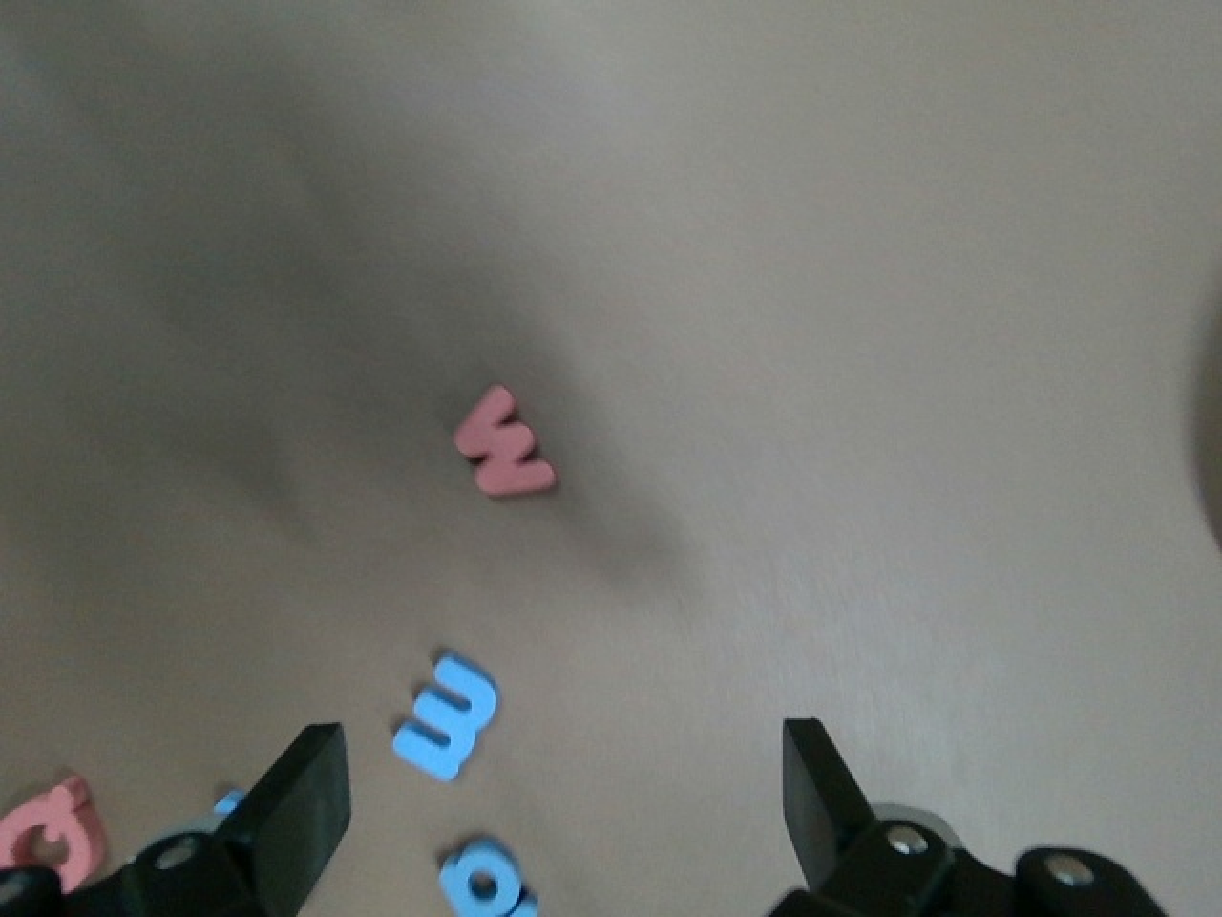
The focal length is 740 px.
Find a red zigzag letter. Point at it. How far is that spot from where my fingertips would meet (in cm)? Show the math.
Where the fingertips would meet: at (566, 730), depth ≈ 16.4 cm
Red zigzag letter: at (489, 438), depth ≈ 23.9 cm
Forward = object depth - fingertip depth = 23.9 - 16.4 = 7.5 cm
Right of the fingertips ≈ -3.0 cm
Down from the fingertips ≈ -6.7 cm
Total distance = √(forward² + right² + down²) = √(7.5² + (-3.0)² + (-6.7)²) = 10.5 cm
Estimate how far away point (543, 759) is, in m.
0.251
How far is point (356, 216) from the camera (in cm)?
24.7
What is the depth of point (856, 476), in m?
0.250
